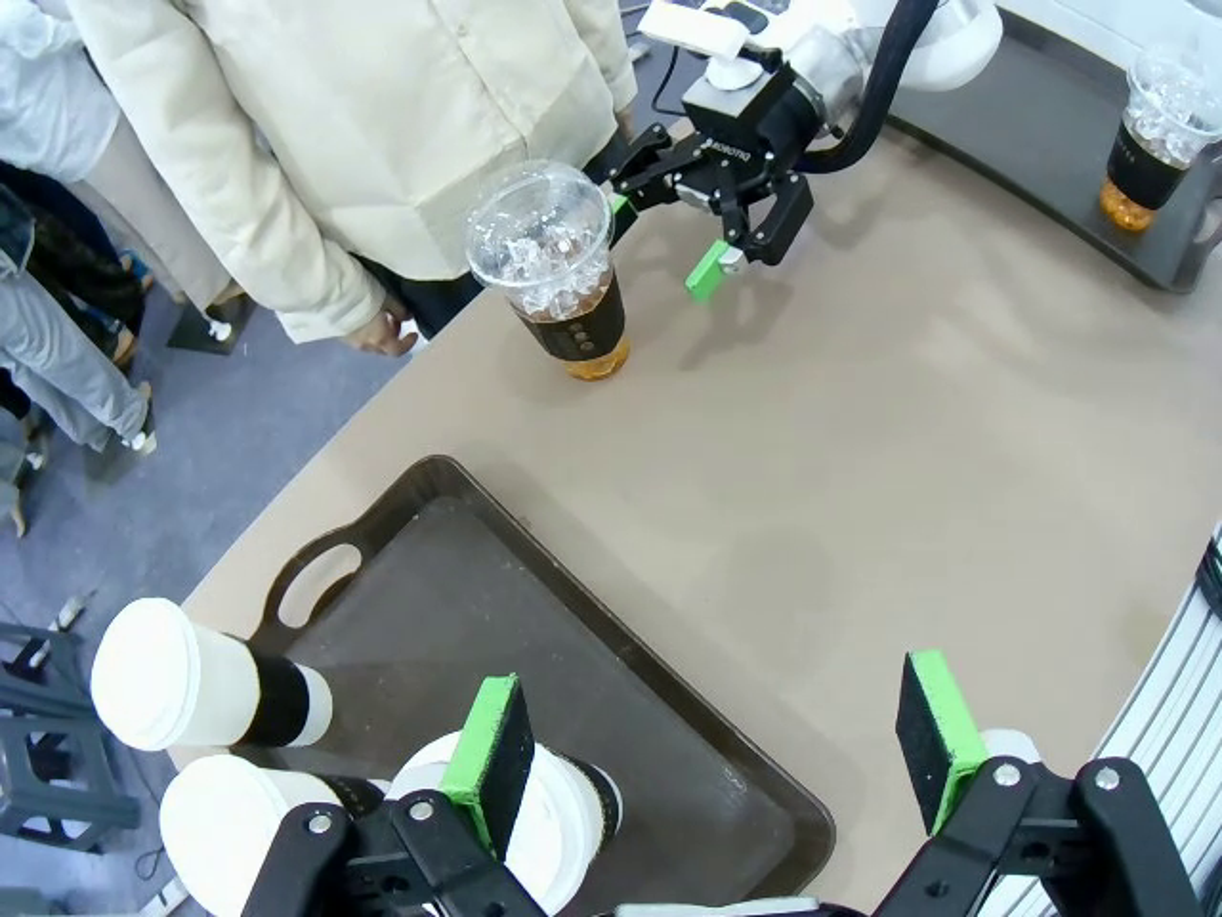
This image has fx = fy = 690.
Input: The paper cup at pixel (226,807) — depth? I need it in centimeters. Roughly is fine. Answer in JSON.
Output: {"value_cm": 28}
Input: need width of the iced cup at pixel (541,228)
I need it in centimeters. Roughly is fine. Answer in JSON.
Output: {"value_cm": 8}
Input: So how far away from us is the white cup at pixel (176,682) in this picture? I need it in centimeters. Roughly is fine. Answer in JSON.
Output: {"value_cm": 31}
Input: How far is it from the paper cup at pixel (226,807) over to the white cup at pixel (176,682)? I need it in centimeters. Roughly is fine. Answer in JSON.
Output: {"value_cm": 8}
